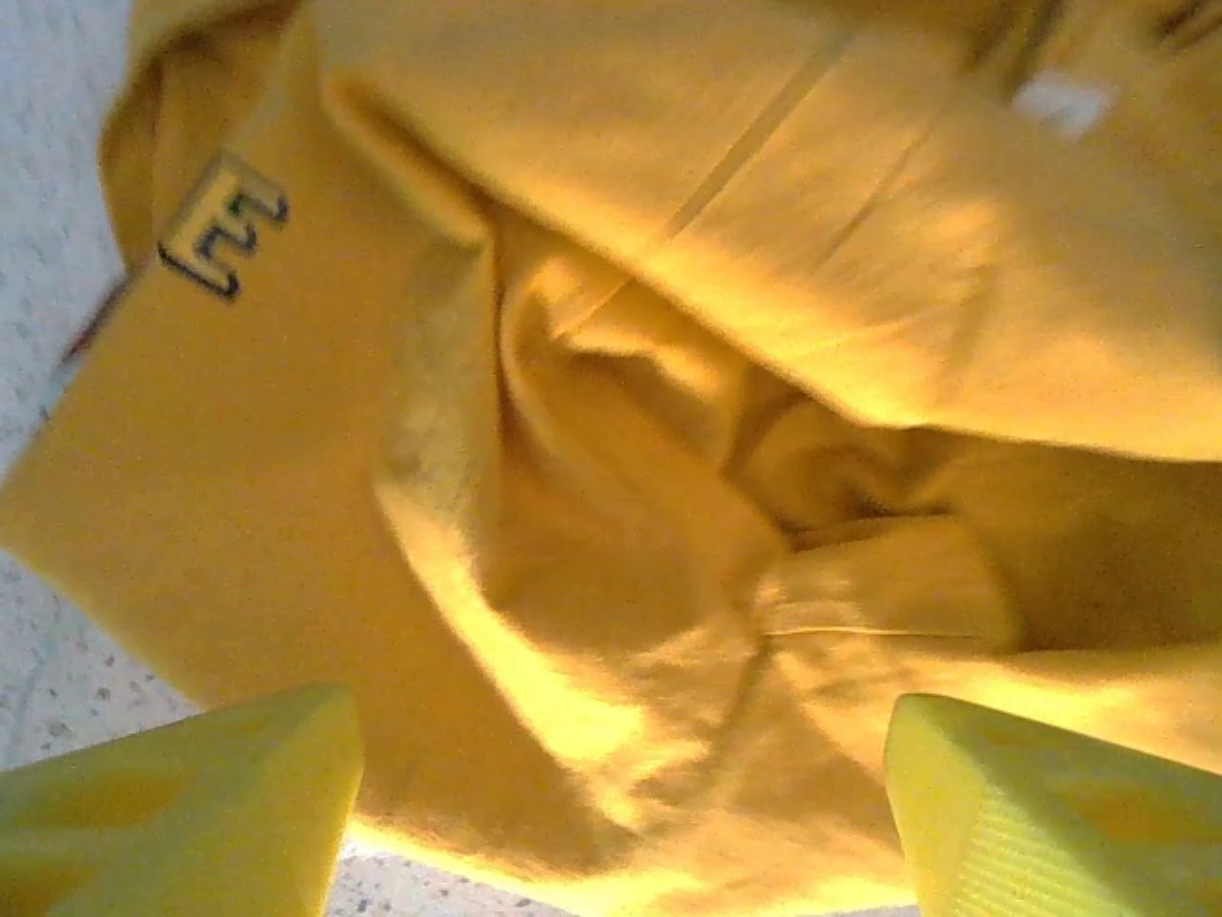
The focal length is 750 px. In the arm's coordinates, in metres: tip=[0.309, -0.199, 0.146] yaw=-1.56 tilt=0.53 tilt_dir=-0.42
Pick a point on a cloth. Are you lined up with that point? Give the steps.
Cloth: at (642, 386)
Where the gripper would land: (547, 617)
Error right in the image ≈ 0.024 m
Error up in the image ≈ 0.051 m
Image right, in the arm's axes = (cos(yaw), sin(yaw)) = (cos(-1.56), sin(-1.56)) = (0.011, -1.000)
Image up, in the arm's axes = (-sin(yaw), cos(yaw)) = (1.000, 0.011)
Move = error right * image right + error up * image up = 0.024 * (0.011, -1.000) + 0.051 * (1.000, 0.011) = (0.051, -0.023) m
Target = tip + move = (0.309, -0.199) + (0.051, -0.023) = (0.360, -0.222) m
Length of the move = sqrt(0.051^2 + (-0.023)^2) = 0.056 m
Lined up (within 0.02 m)? 0.056 >= 0.02, so no
